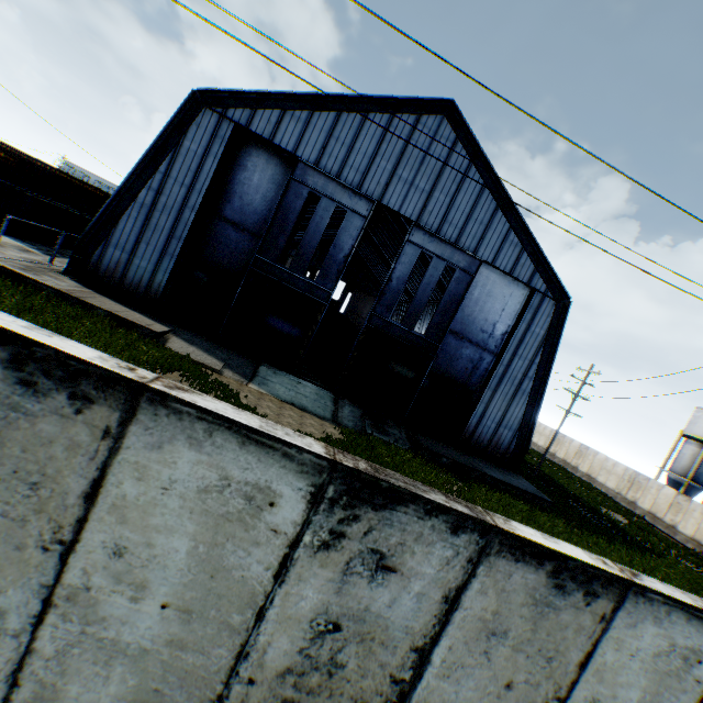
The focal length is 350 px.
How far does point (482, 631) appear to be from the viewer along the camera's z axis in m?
2.53

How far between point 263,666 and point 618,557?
2051 cm

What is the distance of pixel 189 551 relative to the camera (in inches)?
85.8

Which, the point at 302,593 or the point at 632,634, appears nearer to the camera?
the point at 302,593

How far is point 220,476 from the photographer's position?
2.14 meters

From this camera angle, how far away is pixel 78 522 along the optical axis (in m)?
2.07

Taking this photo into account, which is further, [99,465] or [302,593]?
[302,593]

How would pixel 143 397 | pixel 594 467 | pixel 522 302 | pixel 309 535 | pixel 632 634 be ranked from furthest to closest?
pixel 594 467 > pixel 522 302 > pixel 632 634 > pixel 309 535 > pixel 143 397

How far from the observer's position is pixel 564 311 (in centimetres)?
2122

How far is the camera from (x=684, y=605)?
274cm

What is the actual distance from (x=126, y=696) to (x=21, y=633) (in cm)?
77

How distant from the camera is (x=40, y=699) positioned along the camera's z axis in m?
2.19

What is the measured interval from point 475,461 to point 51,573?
20.4 m

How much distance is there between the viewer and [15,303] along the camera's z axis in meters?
11.4

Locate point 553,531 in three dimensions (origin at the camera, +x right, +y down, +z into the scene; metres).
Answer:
(8.81, 7.85, 15.36)

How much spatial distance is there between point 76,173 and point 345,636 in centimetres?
10652

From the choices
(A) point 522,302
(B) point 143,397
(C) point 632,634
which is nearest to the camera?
(B) point 143,397

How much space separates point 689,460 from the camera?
119 ft

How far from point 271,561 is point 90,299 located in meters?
17.5

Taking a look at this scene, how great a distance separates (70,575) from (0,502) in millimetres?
584

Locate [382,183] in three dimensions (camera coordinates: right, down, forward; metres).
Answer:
(1.70, -9.09, 19.08)

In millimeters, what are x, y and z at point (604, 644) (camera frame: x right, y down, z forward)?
(1936, 2238, 2688)

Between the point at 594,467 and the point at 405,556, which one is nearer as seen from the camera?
the point at 405,556
